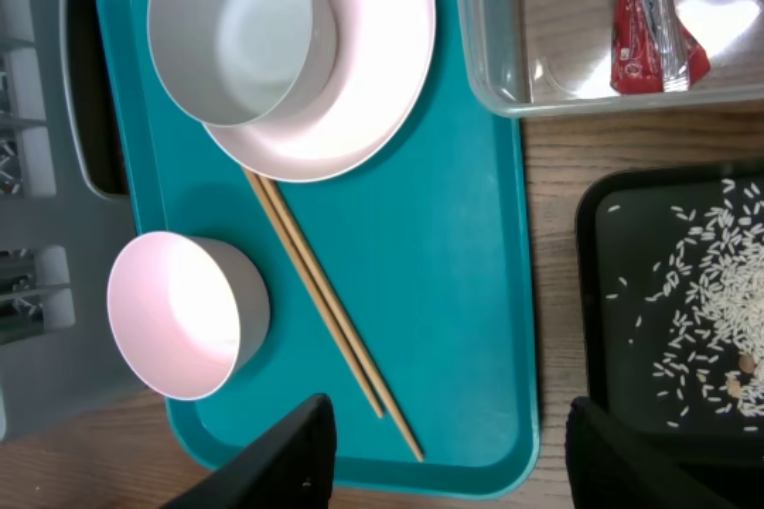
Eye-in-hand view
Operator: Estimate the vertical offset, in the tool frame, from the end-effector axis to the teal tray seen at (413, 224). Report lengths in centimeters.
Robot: 3.8 down
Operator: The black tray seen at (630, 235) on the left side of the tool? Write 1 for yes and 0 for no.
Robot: 0
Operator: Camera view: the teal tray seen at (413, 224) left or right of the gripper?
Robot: left
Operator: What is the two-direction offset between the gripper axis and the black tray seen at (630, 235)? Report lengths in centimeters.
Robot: 10.4 right, then 3.0 down
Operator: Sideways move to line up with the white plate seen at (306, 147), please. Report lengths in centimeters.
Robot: 9.9 left
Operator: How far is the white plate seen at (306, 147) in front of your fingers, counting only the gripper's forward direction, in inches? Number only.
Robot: 9.5
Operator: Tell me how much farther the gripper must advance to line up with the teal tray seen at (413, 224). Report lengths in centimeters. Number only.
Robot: 21.2
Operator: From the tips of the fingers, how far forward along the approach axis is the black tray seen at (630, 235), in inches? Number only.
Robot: 6.9
